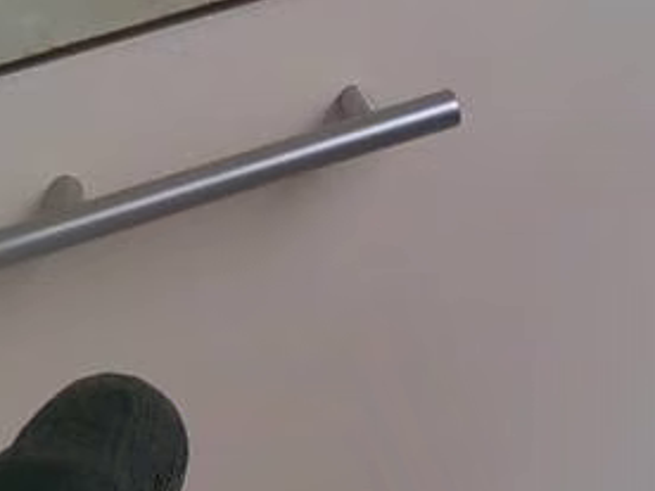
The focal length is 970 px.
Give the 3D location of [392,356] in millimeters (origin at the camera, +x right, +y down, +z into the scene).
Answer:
(25, 43, 366)

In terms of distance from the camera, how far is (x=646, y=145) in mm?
340

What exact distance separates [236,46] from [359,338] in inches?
4.91

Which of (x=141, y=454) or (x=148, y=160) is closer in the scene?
(x=141, y=454)

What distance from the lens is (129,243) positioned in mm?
309

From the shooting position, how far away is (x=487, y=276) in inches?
14.00

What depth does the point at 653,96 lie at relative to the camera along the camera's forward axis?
328mm

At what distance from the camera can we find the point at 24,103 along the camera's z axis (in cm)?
27.5

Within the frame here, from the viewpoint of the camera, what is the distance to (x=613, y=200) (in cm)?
35.1

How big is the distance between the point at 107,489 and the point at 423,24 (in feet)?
0.768

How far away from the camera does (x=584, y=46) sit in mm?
310

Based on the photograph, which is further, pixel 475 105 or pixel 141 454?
pixel 475 105

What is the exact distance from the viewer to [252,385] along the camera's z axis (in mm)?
358

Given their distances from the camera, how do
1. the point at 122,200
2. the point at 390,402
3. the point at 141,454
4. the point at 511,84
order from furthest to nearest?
the point at 390,402
the point at 511,84
the point at 122,200
the point at 141,454

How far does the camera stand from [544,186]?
338 millimetres

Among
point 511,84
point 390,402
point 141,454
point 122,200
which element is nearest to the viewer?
point 141,454

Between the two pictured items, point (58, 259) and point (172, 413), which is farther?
point (58, 259)

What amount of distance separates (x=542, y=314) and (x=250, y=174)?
155 mm

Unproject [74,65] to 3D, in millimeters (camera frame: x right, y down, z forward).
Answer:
(-69, -49, 271)

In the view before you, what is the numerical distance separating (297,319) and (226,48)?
0.346ft

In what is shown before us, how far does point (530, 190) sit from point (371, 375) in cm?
9.4

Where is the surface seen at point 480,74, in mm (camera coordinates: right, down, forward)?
(48, -53, 305)
